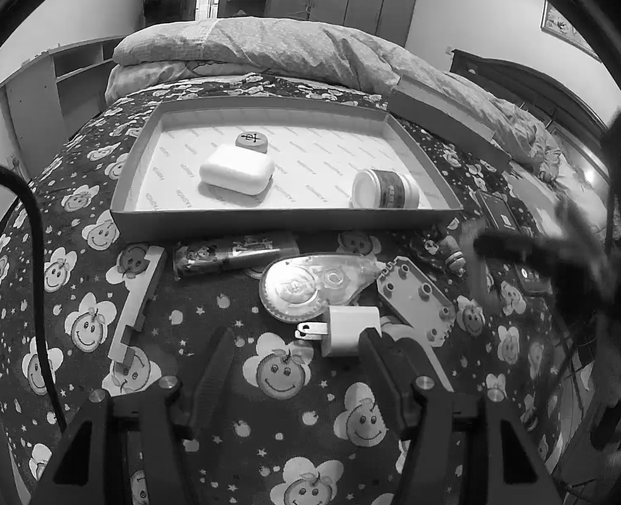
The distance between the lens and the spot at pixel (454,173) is 0.31 metres.
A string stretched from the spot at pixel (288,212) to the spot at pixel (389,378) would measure 0.11 metres.
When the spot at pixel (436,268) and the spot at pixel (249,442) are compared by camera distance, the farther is the spot at pixel (436,268).
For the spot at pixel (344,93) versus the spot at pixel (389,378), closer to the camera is the spot at pixel (389,378).
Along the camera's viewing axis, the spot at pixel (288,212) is 0.16 metres out.
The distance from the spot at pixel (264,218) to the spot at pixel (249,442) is 0.13 metres.
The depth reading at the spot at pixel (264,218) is 0.15 metres.
